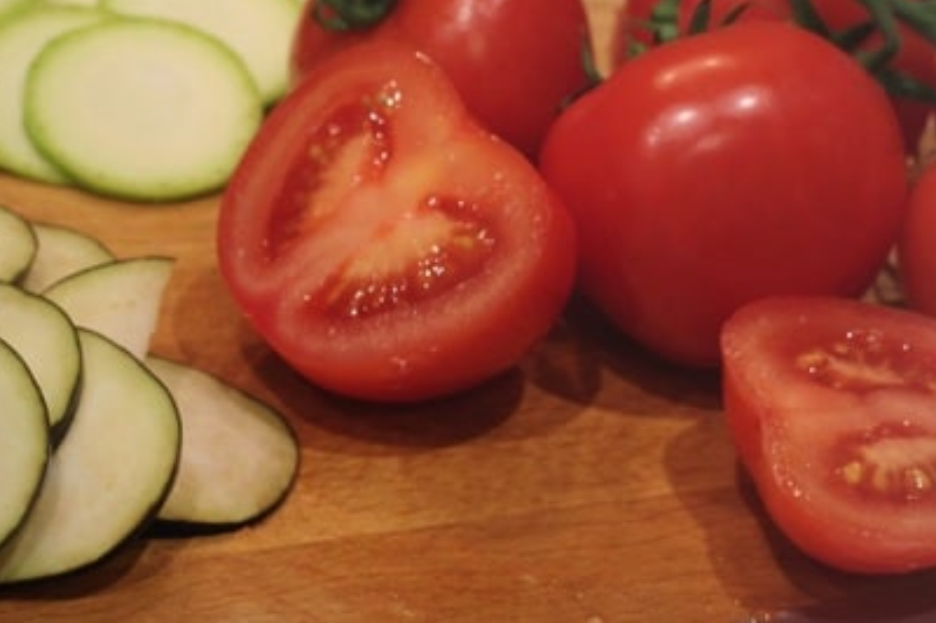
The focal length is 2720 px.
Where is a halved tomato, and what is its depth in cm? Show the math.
Position in the image: (391, 233)
Edges: (274, 111), (518, 359)
Size in the image = √((518 − 274)² + (359 − 111)²) = 348 px
Physical size ≈ 6.7 cm
Depth = focal length × physical size / size in the image = 2720 × 6.7 / 348 = 52.4 cm
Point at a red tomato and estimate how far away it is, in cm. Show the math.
Position in the image: (728, 181)
Edges: (579, 242), (892, 115)
Size in the image = √((892 − 579)² + (242 − 115)²) = 338 px
Physical size ≈ 6.6 cm
Depth = focal length × physical size / size in the image = 2720 × 6.6 / 338 = 53.1 cm
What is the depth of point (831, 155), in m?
0.532
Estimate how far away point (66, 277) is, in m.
0.543
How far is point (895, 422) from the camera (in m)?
0.500
